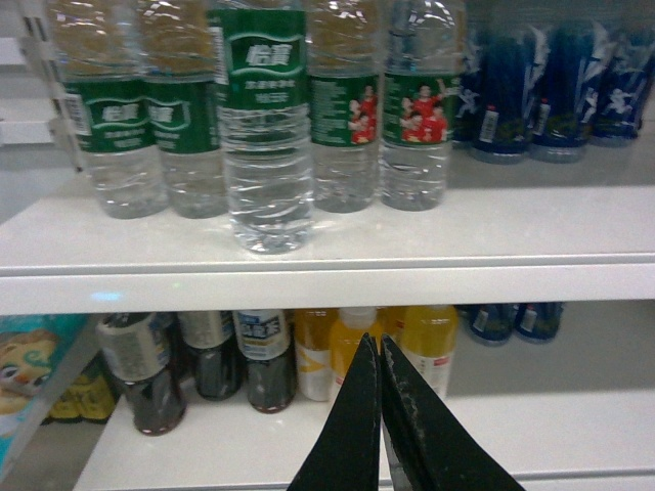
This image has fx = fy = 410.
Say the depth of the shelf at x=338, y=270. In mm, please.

Approx. 307 mm.

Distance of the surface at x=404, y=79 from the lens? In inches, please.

Approx. 12.8 in.

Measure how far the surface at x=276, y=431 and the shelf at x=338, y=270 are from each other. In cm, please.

Approx. 30.9 cm.

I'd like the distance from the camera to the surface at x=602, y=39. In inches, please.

Approx. 16.9 in.

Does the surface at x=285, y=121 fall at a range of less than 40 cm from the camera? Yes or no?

Yes.

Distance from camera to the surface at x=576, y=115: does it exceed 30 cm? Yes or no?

Yes.

